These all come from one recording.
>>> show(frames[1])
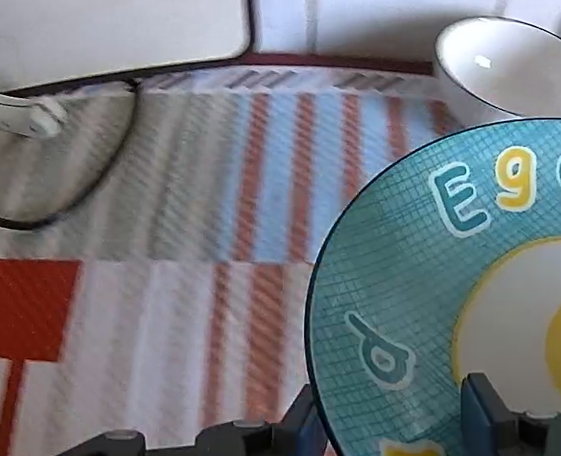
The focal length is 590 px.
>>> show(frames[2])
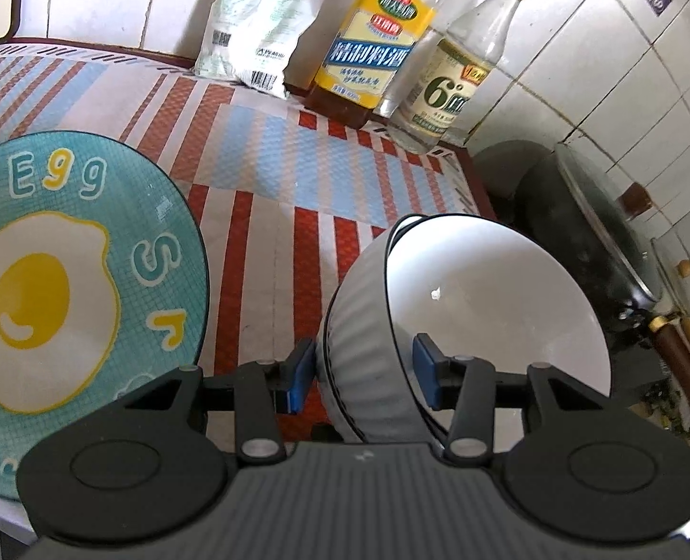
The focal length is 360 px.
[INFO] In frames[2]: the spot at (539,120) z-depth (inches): 16.7
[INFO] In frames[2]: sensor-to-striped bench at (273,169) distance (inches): 10.8
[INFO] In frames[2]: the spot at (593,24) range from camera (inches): 10.8
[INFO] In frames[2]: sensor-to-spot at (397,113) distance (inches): 14.6
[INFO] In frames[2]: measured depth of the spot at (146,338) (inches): 5.6
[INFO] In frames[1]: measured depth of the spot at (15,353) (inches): 12.7
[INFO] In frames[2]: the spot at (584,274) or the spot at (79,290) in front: spot at (79,290)
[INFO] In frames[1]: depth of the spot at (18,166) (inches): 16.3
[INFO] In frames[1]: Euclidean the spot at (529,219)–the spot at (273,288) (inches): 6.9
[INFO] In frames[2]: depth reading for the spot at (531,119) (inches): 16.6
